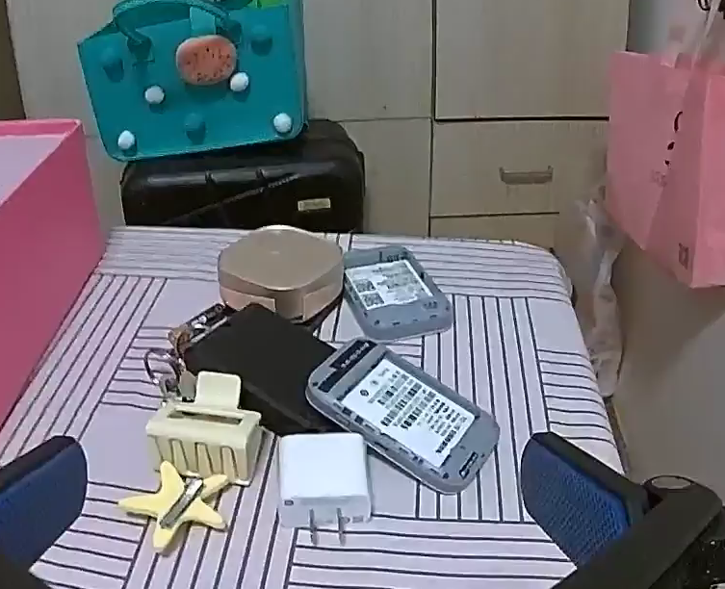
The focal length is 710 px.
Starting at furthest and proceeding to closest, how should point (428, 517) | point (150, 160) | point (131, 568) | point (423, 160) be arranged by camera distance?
point (423, 160)
point (150, 160)
point (428, 517)
point (131, 568)

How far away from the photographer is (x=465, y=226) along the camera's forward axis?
133.4cm

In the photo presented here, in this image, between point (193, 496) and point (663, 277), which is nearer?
point (193, 496)

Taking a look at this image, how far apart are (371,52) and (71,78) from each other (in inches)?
19.90

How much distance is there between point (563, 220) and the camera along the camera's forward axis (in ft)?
4.29

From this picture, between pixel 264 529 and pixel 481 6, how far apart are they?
100.6cm

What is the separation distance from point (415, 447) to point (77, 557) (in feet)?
0.57

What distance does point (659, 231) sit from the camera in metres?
0.91

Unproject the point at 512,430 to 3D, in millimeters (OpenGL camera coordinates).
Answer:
(83, -74, -383)

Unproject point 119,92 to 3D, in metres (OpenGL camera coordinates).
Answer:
(-0.341, 0.287, -0.949)

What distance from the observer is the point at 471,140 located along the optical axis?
1236mm

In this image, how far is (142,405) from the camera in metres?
0.39

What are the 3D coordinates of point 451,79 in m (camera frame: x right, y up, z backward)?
(0.153, 0.362, -1.172)

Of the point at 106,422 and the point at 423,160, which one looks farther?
the point at 423,160

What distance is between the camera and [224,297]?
46.1 centimetres

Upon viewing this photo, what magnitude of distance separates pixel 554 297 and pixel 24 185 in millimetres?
357

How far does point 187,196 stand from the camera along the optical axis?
1.00 meters

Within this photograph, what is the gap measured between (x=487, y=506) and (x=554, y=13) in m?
1.00

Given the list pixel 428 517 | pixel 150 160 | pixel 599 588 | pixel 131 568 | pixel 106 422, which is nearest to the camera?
pixel 599 588

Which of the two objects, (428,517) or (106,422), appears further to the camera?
(106,422)

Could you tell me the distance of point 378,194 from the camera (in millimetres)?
1281

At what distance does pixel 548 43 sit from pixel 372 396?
0.96 m

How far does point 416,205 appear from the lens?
1.30 metres
